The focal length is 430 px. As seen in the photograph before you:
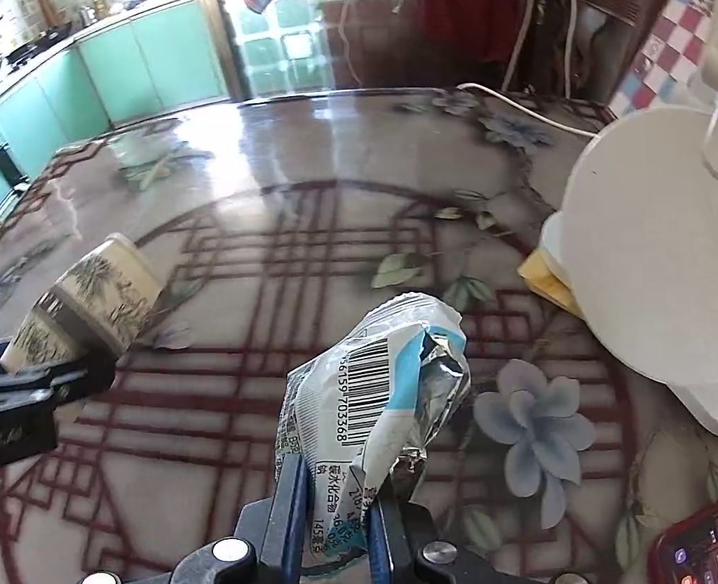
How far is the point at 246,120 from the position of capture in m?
0.494

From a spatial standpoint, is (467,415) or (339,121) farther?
(339,121)

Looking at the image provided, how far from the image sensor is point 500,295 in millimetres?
282

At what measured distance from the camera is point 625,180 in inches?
8.59

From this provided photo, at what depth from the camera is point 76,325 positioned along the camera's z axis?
175 mm

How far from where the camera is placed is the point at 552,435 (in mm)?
215

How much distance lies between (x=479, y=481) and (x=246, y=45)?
1.083m

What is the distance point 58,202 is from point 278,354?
405 mm

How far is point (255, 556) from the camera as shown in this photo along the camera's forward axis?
68 mm

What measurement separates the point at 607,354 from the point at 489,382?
8.6 centimetres

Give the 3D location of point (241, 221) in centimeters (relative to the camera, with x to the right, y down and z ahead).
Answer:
(-9.9, -6.2, 35.8)

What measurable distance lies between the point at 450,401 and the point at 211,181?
1.229ft

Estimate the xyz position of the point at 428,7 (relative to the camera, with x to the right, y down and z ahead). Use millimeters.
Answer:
(162, -640, 805)

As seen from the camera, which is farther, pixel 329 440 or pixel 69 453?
pixel 69 453

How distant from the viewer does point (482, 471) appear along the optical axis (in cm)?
20.7

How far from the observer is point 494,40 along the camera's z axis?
81.7 centimetres

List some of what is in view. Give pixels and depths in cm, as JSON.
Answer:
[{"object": "wrapper", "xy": [371, 401], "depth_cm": 10.5}]

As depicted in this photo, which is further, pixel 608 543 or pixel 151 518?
pixel 151 518
